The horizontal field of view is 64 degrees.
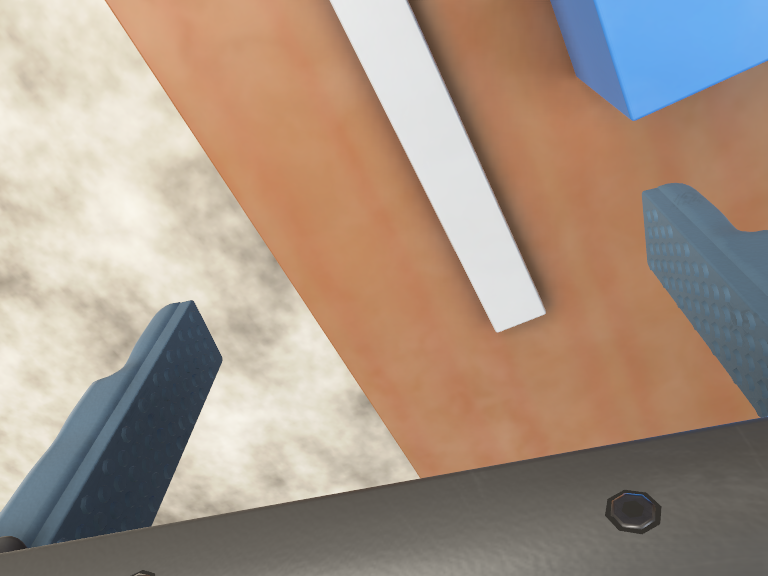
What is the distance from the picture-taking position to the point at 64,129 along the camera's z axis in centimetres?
131.0

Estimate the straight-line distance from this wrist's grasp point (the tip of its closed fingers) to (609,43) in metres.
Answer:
0.187

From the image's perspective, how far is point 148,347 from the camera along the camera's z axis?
0.139 metres

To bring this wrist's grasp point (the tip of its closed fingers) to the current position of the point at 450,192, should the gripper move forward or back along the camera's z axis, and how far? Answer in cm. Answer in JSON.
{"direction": "forward", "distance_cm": 25.5}

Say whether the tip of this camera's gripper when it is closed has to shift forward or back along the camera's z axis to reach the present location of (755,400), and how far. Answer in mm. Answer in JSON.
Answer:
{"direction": "back", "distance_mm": 51}

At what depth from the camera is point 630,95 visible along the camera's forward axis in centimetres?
28.5

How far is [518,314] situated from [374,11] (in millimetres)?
230

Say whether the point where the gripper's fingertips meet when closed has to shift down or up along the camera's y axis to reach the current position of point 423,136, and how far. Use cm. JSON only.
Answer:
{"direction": "up", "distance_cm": 9.5}

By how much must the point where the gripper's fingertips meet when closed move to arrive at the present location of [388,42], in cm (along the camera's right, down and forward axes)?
(-0.5, -14.4, 21.0)

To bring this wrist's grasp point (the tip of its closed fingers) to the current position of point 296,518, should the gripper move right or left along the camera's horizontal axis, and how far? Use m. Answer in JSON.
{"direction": "left", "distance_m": 0.017}

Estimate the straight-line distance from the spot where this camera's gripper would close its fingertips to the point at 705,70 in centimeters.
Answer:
21.1

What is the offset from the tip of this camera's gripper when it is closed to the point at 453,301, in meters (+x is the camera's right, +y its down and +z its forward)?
(0.046, 0.012, 0.317)

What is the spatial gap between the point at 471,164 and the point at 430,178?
0.028 m

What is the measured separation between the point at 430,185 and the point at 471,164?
0.098ft

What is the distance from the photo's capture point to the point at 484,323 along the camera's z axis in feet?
1.570

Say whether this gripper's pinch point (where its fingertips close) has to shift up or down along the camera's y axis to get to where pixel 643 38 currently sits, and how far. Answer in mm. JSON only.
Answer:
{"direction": "up", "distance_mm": 109}

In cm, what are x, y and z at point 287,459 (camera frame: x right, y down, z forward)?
(-27.8, 49.4, 176.7)

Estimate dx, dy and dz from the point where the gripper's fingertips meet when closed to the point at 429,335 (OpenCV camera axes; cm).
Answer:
(2.9, 3.9, 33.3)

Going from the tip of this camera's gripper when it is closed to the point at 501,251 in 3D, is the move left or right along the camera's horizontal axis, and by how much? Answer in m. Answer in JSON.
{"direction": "right", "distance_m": 0.074}

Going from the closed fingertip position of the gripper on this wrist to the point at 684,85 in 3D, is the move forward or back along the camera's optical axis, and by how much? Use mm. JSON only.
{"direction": "forward", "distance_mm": 129}
